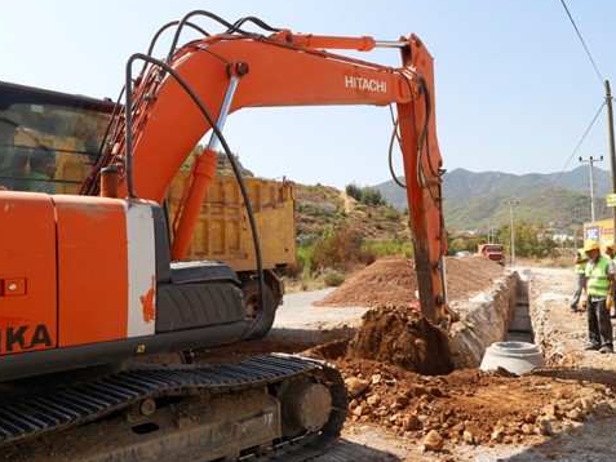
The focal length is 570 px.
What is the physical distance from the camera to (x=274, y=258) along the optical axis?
1076 centimetres

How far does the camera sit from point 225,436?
12.1 ft

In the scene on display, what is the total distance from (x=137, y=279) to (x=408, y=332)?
473 cm

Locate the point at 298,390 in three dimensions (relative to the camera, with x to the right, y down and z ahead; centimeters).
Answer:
(-7, 118, 424)

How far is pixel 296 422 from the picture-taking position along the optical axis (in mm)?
4218

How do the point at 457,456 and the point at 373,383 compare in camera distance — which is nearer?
the point at 457,456

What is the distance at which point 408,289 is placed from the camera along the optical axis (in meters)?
16.8

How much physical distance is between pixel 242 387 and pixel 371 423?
175cm

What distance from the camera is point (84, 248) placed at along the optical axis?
2879mm

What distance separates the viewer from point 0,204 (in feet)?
8.73

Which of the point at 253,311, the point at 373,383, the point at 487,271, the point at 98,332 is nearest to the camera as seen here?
the point at 98,332

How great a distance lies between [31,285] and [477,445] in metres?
3.58

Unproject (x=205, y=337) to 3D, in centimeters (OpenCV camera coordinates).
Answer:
(-61, 64, 344)

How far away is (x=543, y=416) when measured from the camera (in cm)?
507

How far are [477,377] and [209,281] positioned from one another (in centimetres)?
402

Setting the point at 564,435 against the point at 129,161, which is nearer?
the point at 129,161

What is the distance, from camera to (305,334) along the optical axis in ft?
35.9

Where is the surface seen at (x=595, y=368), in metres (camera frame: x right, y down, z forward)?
(3.58, 1.71, 7.05)

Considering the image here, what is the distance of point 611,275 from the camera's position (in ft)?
27.0

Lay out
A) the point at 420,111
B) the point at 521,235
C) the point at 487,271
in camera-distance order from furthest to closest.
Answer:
the point at 521,235 → the point at 487,271 → the point at 420,111

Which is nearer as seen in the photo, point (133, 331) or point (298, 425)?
point (133, 331)

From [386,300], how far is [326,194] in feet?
169

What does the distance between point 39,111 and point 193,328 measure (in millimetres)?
2451
